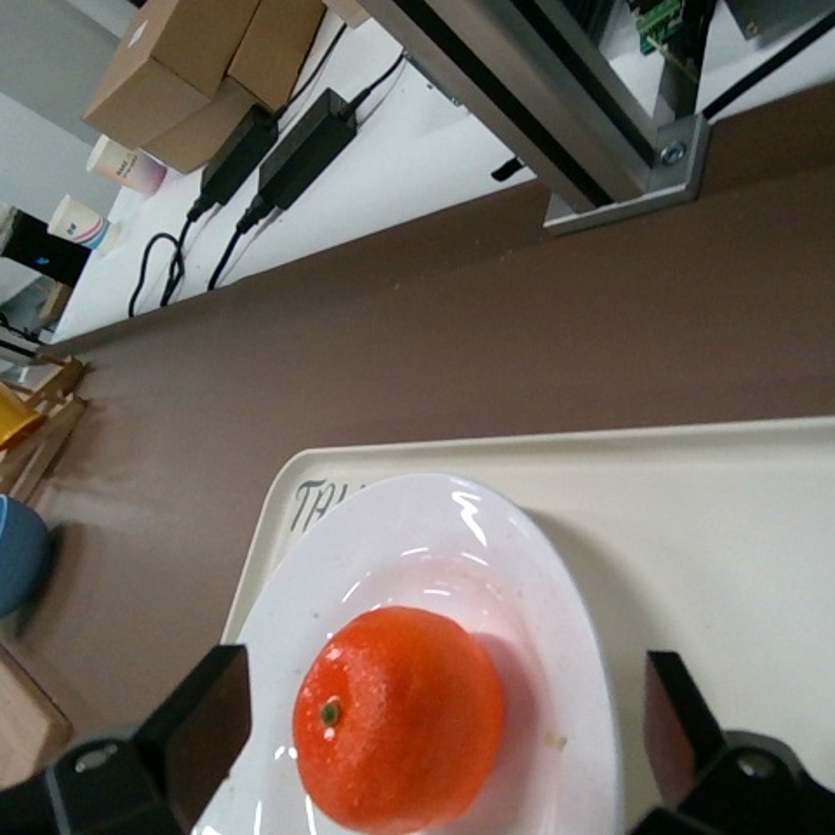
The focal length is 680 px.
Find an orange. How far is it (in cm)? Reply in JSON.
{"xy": [397, 722], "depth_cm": 20.6}
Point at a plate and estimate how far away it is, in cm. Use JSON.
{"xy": [435, 543], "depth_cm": 30.0}
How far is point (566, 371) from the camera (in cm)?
30.0
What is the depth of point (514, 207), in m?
0.375
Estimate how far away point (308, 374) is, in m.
0.463
